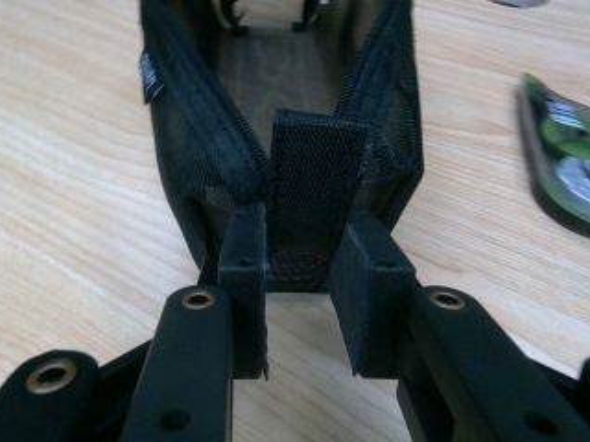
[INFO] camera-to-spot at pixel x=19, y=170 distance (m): 0.179
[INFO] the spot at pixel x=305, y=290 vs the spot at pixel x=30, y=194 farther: spot at pixel x=30, y=194
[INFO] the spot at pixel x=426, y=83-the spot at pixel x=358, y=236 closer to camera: spot at pixel x=358, y=236
